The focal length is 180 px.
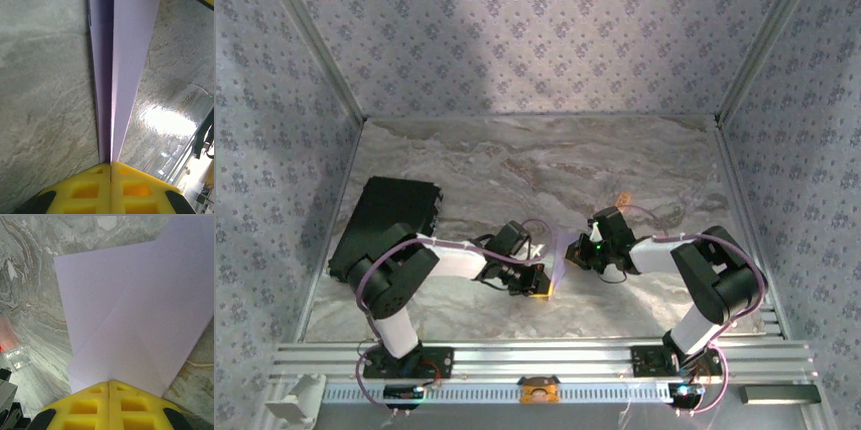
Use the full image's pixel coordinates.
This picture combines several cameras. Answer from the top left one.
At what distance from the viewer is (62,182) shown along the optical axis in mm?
70

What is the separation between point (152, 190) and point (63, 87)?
49 mm

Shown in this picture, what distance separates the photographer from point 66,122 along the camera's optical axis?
0.06 m

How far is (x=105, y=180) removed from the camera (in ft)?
0.23

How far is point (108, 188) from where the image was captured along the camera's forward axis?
6.5 cm

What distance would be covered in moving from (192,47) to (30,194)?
0.14 m

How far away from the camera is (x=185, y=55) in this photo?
125mm

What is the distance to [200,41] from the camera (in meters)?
0.14

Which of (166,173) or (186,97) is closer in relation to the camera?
(186,97)

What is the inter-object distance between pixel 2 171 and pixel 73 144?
26 mm

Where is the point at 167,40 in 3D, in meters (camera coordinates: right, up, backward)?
(0.034, 0.038, -0.099)

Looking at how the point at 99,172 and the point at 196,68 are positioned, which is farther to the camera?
the point at 196,68

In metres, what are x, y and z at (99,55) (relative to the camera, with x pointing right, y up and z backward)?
(-0.003, 0.019, -0.063)

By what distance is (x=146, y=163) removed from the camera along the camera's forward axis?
0.452 feet

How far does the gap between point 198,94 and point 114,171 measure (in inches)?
6.00

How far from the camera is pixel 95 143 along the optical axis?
0.260 ft

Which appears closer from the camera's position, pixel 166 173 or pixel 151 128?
pixel 151 128
